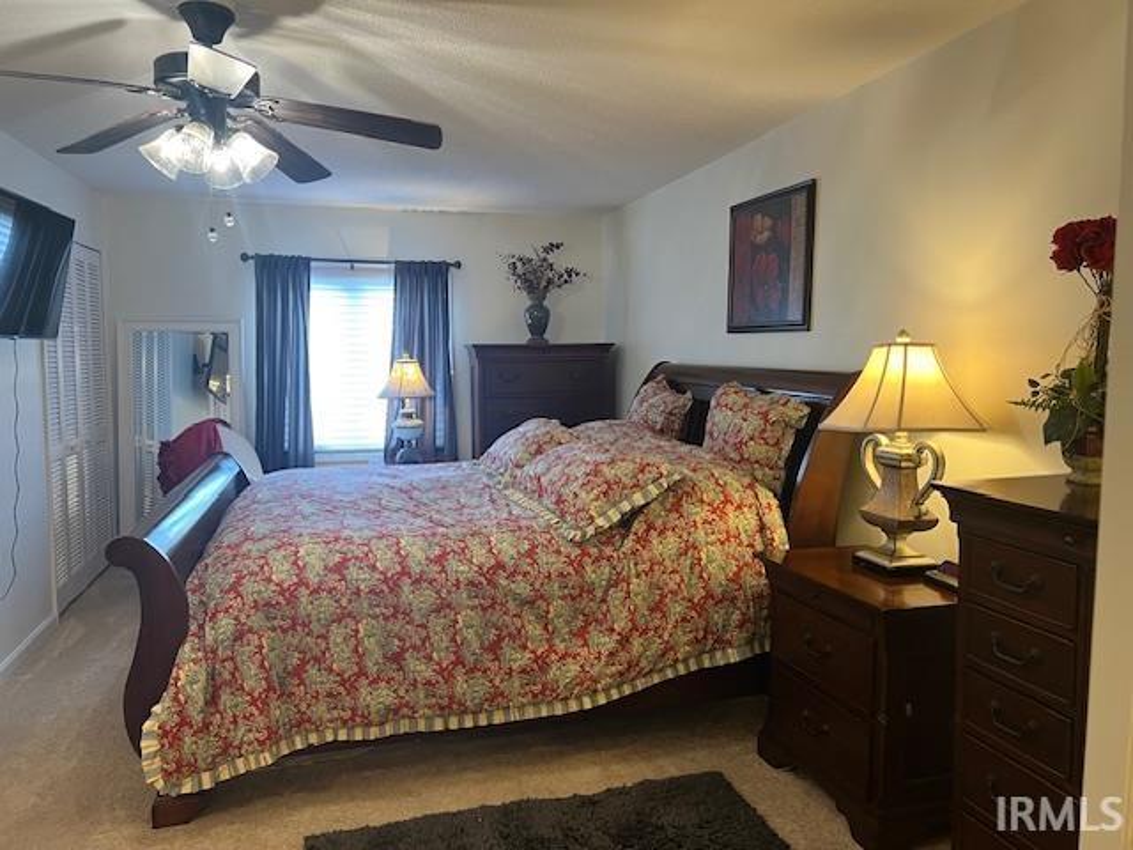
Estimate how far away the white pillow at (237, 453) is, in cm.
479.7
